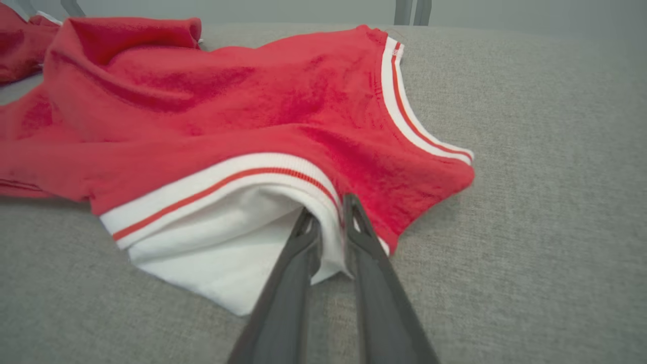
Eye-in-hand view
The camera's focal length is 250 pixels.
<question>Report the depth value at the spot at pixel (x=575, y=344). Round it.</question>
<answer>I'd say 9 centimetres.</answer>
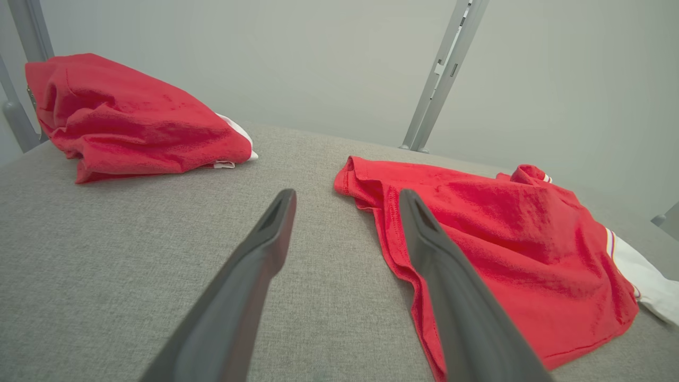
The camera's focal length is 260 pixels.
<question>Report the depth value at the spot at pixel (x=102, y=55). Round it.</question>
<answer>I'd say 61 centimetres.</answer>
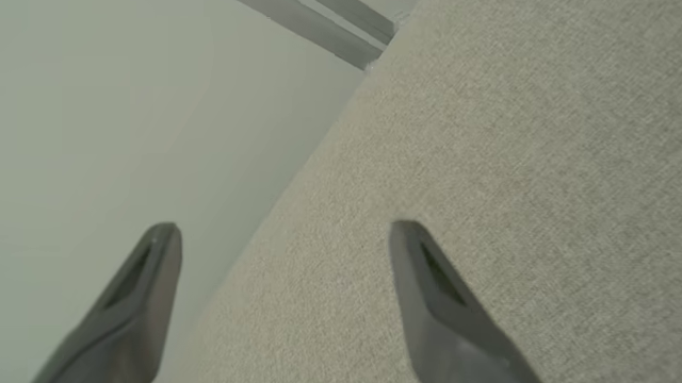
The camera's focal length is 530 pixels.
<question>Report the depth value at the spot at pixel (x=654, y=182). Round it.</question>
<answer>I'd say 18 centimetres.</answer>
